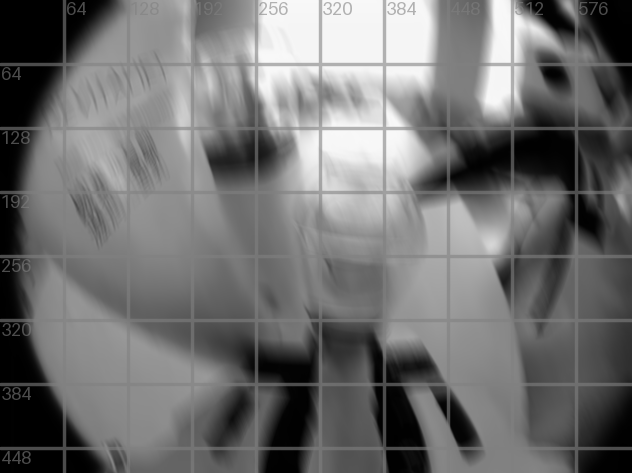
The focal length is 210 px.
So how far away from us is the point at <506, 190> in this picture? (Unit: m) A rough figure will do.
1.71

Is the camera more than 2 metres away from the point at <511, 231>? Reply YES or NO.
NO

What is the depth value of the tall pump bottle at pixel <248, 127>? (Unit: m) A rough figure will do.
0.06

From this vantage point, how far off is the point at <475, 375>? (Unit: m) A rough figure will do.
0.11

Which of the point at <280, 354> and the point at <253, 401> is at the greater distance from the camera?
point at <280, 354>

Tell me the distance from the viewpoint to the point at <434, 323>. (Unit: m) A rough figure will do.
0.15

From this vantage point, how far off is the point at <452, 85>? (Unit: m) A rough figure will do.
1.32

